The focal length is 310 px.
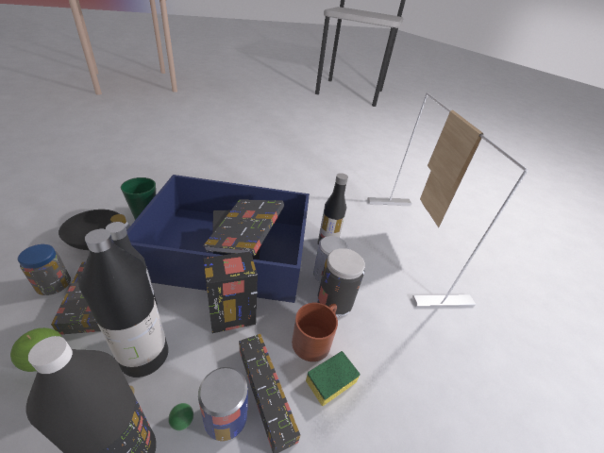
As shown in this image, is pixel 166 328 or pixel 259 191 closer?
pixel 166 328

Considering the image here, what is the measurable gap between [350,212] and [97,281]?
2.586 ft

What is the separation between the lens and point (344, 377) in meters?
0.595

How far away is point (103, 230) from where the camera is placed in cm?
43.3

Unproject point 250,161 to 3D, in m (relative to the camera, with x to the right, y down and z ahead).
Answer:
(-0.207, -0.261, 1.268)

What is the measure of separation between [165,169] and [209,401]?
907mm

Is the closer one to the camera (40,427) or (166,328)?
(40,427)

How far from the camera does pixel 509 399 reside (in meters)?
0.631

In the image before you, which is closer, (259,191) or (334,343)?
(334,343)

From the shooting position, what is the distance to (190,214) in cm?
96.3

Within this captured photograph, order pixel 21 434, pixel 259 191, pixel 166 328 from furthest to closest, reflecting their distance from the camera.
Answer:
1. pixel 259 191
2. pixel 166 328
3. pixel 21 434

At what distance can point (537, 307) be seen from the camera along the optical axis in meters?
0.833

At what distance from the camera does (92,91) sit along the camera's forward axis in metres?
1.673

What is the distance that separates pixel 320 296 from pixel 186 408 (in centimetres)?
34.3

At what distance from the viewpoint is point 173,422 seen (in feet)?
1.664

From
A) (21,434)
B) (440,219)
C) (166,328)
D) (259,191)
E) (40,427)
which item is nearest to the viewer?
(40,427)

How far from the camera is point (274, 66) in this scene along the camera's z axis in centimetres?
252.1

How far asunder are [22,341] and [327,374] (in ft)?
1.781

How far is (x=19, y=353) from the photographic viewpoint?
53.5 cm

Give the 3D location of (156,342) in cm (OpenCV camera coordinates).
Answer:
(-26.0, 20.6, 56.1)

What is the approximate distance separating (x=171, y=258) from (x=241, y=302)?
0.641ft

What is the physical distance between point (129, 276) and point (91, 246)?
2.65 inches

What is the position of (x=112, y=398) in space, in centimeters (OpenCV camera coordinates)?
(-20.9, 19.0, 34.7)
